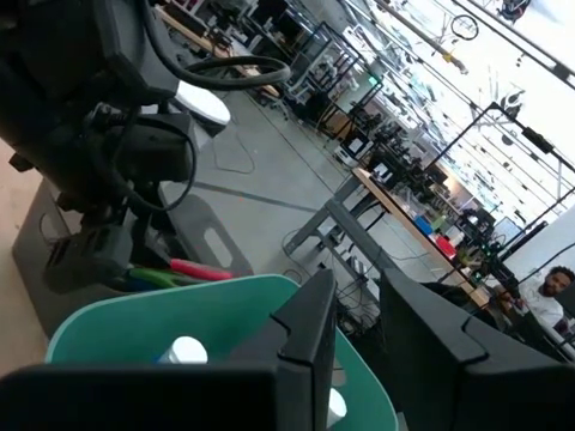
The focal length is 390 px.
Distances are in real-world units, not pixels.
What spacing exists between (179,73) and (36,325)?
0.234 metres

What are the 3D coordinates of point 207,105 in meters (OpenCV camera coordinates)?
(-0.414, -0.578, 2.077)

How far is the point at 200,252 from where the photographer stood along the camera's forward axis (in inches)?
18.64

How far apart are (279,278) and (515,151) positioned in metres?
3.752

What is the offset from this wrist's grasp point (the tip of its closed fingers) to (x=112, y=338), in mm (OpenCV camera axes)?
(-127, 57, 138)

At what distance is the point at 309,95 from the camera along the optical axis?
5.235 meters

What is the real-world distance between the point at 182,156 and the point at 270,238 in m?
2.636

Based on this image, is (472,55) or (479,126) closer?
(479,126)

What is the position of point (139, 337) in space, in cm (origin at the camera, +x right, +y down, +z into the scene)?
(-10.0, 8.3, 27.1)

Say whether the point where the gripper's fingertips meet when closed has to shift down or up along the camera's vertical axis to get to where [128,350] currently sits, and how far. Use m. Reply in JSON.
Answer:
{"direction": "down", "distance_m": 0.072}

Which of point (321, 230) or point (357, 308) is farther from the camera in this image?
point (321, 230)

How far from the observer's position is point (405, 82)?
466.9 cm

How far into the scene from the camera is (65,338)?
0.665ft

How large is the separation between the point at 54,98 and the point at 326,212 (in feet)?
8.512

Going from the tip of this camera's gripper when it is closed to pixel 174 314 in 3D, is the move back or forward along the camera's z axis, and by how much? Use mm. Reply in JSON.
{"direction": "forward", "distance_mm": 181}

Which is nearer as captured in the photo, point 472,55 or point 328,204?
point 328,204

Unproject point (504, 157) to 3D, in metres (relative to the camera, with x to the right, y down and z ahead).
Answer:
(2.042, -0.546, 3.459)

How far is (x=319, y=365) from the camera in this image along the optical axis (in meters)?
0.063

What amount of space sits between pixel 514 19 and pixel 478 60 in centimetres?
62.7

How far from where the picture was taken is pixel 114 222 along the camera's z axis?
28.3 cm

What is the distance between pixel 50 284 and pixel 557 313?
2.790m

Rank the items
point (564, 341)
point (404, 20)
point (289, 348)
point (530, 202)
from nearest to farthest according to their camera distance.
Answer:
point (289, 348), point (564, 341), point (530, 202), point (404, 20)

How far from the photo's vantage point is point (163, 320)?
282 mm

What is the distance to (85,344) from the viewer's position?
0.226 metres

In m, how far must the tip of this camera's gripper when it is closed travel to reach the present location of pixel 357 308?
2.870

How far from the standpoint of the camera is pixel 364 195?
2.957m

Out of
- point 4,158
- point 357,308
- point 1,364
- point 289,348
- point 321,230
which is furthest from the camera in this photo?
point 321,230
